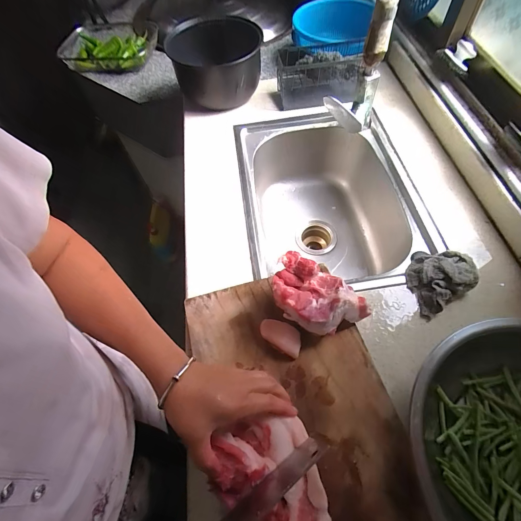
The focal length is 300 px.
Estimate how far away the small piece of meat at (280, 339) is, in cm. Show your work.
Endpoints: (260, 323), (300, 347)
Physical size ≈ 6.7 cm
Size in pixels = √((300 - 260)² + (347 - 323)²) = 47 px
Depth = focal length × physical size / size in pixels = 300 × 6.7 / 47 = 42.8 cm
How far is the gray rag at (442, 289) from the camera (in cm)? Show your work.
Endpoints: (405, 279), (479, 279)
Physical size ≈ 12.1 cm
Size in pixels = 479 - 405 = 74 px
Depth = focal length × physical size / size in pixels = 300 × 12.1 / 74 = 49.1 cm
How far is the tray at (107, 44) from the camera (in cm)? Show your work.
Endpoints: (57, 51), (156, 46)
Physical size ≈ 31.9 cm
Size in pixels = √((156 - 57)² + (51 - 46)²) = 99 px
Depth = focal length × physical size / size in pixels = 300 × 31.9 / 99 = 96.7 cm
